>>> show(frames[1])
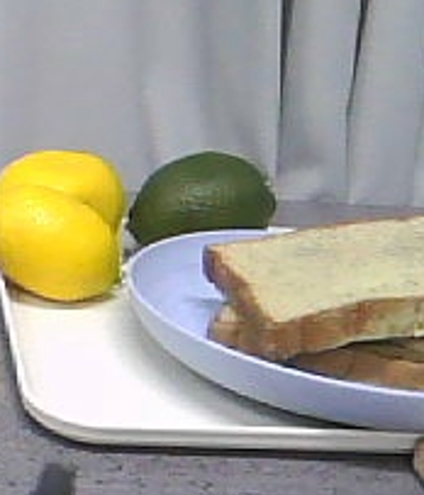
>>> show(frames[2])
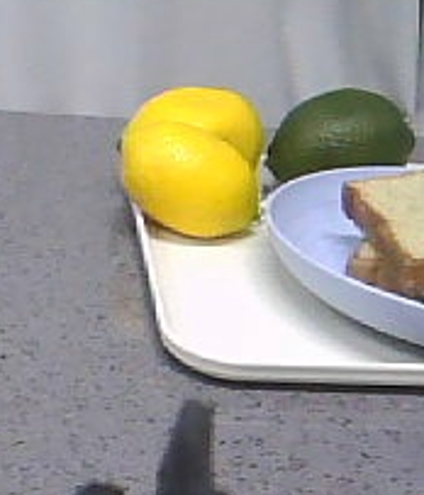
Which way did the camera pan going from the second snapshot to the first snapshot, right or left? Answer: right
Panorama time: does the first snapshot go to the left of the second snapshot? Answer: no
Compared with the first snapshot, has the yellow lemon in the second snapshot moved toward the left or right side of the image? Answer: right
